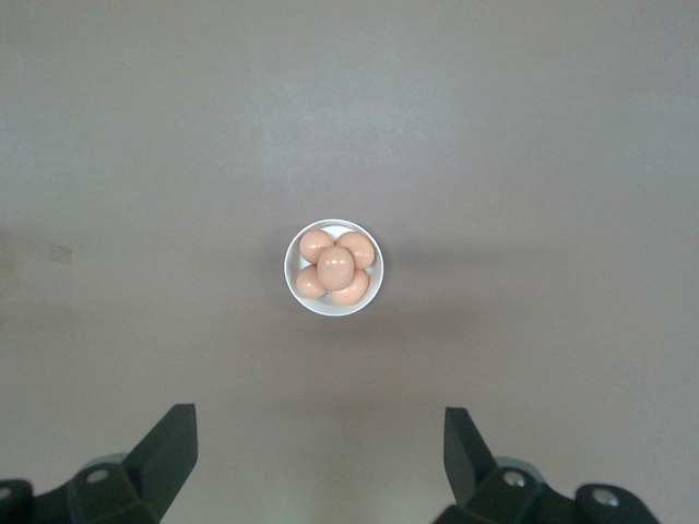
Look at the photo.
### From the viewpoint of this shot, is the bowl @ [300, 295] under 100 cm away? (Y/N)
Y.

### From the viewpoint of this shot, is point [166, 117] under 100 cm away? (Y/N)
Y.

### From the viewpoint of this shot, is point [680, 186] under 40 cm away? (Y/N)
N.

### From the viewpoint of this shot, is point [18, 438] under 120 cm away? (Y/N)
Y.

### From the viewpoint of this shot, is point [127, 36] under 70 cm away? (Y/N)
Y.

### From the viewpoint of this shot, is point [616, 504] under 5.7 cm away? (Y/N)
N.

